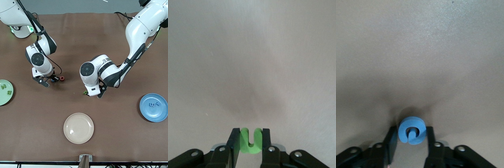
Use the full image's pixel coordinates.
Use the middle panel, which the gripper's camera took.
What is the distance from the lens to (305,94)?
198mm

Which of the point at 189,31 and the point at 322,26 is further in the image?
the point at 189,31

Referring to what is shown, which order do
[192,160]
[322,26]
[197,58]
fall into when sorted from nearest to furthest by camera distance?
[192,160] < [322,26] < [197,58]

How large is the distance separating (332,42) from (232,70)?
0.136m

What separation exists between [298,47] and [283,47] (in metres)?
0.018

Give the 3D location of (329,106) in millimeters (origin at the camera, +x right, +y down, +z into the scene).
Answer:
(101, 29, 194)

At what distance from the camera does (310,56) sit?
0.196 metres

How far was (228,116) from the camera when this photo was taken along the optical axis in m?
0.214

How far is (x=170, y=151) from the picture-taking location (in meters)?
0.229

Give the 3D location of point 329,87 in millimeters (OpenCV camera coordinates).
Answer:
(100, 4, 193)

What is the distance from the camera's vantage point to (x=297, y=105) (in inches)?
7.88

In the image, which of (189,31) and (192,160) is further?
(189,31)

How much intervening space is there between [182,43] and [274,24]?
0.130m

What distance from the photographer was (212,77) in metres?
0.216

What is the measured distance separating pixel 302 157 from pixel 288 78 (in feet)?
0.372

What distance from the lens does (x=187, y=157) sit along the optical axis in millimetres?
107

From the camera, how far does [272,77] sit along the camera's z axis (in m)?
0.204
